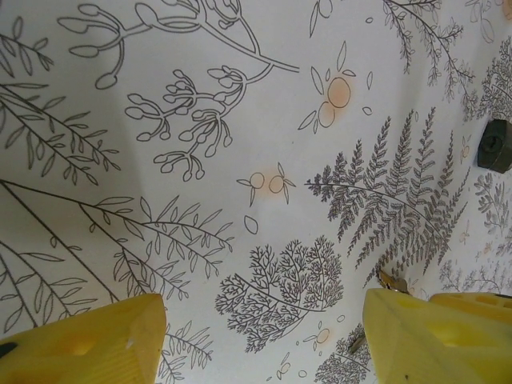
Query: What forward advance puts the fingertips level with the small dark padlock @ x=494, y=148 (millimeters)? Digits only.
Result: 121
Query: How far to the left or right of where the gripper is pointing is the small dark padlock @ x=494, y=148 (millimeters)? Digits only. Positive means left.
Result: -148
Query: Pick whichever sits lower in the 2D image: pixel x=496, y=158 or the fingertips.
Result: the fingertips
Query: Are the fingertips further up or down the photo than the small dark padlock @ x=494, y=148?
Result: down
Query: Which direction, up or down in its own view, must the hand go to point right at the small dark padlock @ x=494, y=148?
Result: up
